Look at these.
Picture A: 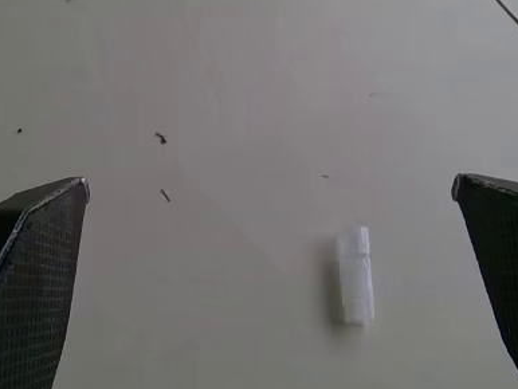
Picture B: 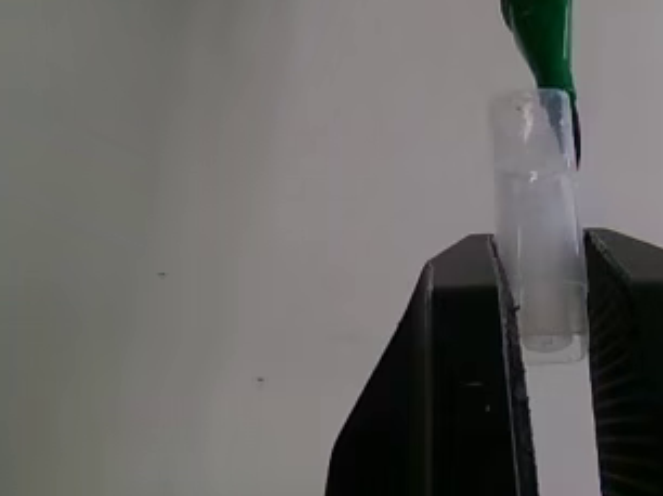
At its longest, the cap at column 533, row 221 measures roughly 1.3 in.
